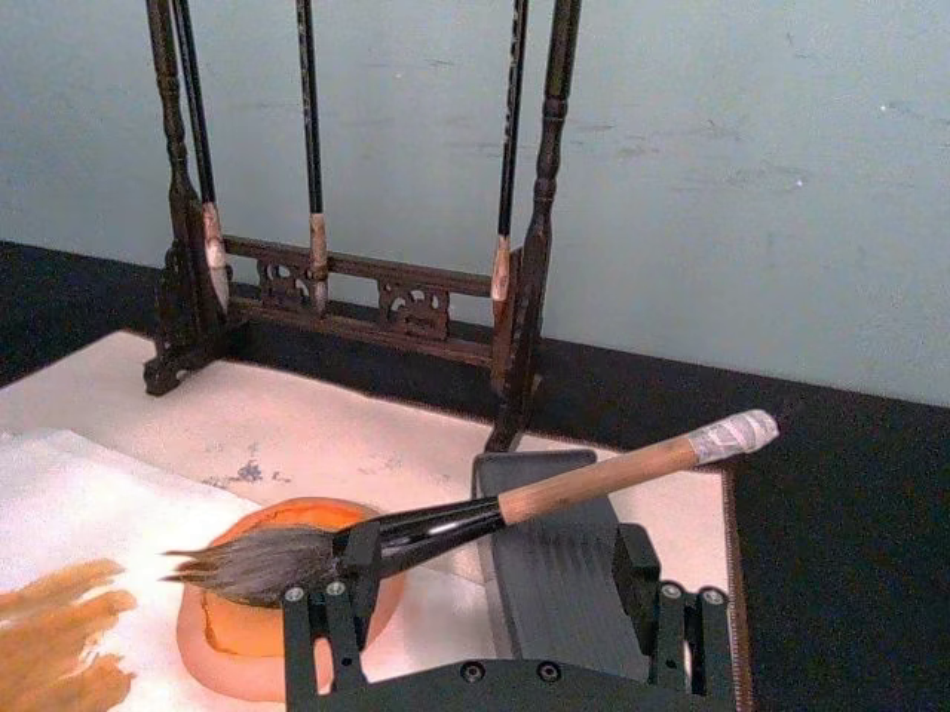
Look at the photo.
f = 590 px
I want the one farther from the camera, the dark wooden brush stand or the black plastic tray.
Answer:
dark wooden brush stand
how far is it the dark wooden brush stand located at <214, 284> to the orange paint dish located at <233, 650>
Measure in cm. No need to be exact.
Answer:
25
